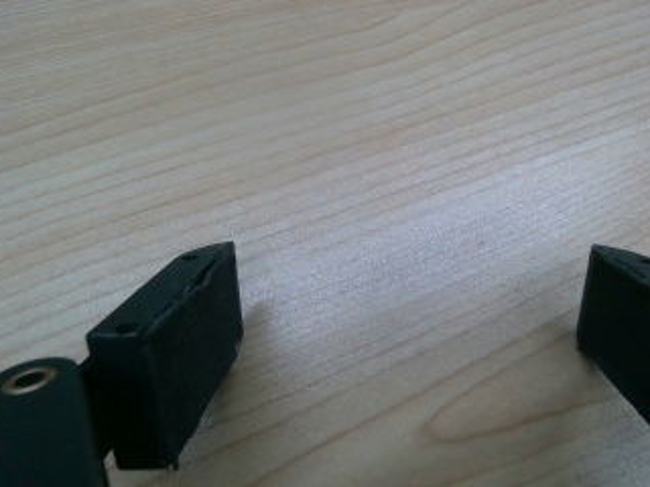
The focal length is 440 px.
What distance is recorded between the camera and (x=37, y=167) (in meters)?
0.136

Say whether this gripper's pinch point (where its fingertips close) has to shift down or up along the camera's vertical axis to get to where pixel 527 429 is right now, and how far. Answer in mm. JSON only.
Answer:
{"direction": "down", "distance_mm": 33}

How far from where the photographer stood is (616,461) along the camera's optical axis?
8.8cm

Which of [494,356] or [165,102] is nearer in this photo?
[494,356]

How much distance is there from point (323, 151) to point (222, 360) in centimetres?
6.8

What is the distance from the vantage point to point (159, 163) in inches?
5.24

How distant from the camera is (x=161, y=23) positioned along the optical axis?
0.541 feet

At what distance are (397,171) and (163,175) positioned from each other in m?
0.067

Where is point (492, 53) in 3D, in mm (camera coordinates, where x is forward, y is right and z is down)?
(145, 57, -65)

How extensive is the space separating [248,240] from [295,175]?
2.3 cm

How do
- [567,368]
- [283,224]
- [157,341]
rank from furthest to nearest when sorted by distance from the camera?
[283,224] > [567,368] > [157,341]

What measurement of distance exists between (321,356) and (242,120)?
0.253 feet

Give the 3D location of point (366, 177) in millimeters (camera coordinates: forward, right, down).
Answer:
(125, 12, -19)

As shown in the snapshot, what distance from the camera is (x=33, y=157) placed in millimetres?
138

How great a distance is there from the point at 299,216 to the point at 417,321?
42mm

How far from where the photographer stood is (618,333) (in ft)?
0.245

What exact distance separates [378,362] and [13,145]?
0.414ft

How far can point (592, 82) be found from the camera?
136 mm

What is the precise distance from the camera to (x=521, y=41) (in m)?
0.147

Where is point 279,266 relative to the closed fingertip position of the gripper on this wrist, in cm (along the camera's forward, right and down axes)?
(0.3, -3.2, -0.2)

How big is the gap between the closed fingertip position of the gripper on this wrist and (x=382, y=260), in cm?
0.7

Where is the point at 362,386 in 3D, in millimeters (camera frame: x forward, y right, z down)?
(99, 9, 32)

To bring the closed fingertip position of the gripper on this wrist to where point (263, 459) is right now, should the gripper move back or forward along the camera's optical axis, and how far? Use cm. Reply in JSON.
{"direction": "back", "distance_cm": 1.7}

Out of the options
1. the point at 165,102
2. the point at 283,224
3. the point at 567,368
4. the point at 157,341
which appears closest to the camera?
the point at 157,341

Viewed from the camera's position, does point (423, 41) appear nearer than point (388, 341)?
No

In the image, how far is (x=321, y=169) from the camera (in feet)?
0.419

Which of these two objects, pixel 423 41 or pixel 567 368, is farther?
pixel 423 41
